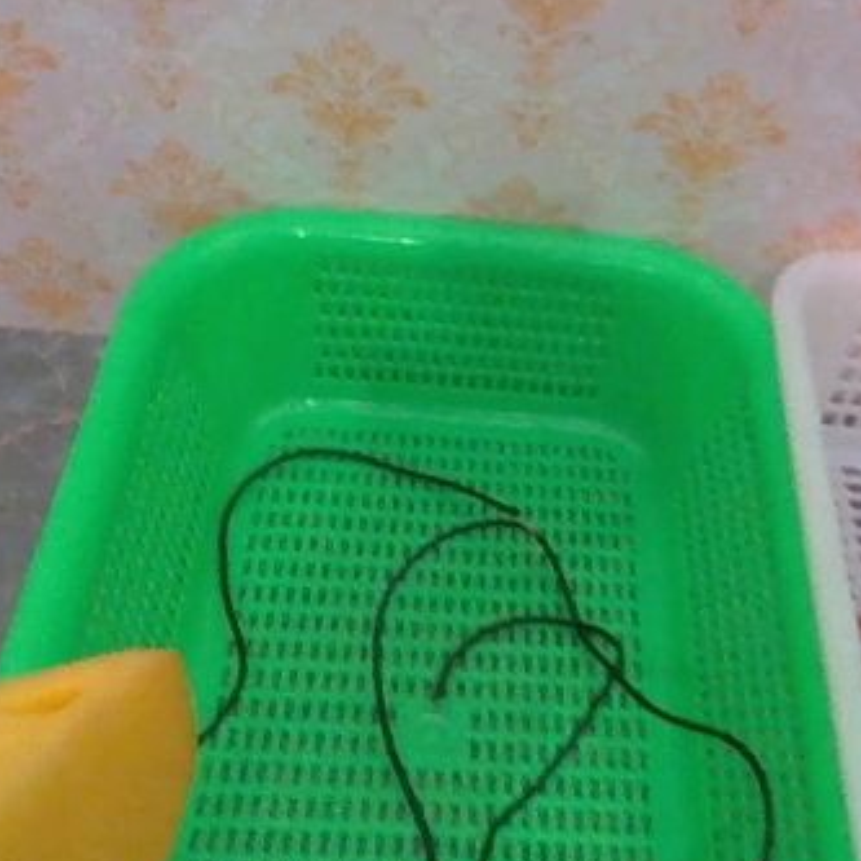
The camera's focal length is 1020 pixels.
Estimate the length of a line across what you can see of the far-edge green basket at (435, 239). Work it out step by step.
True span ~ 25.6 cm
Opposite edges: (29, 575), (807, 575)
Span in the image = 807 - 29 = 778 px
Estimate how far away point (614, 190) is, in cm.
43.1
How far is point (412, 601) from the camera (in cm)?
42.6
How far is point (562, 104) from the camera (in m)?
0.397
